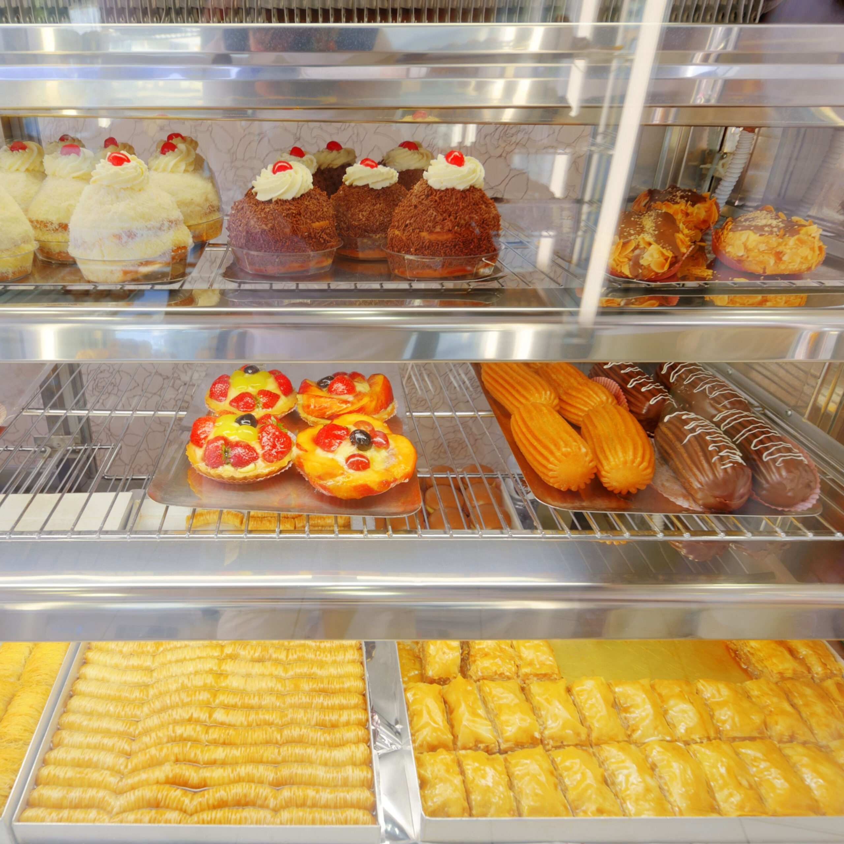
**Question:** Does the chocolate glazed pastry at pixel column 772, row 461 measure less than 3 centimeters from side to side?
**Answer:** No

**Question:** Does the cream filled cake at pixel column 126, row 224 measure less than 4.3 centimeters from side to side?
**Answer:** No

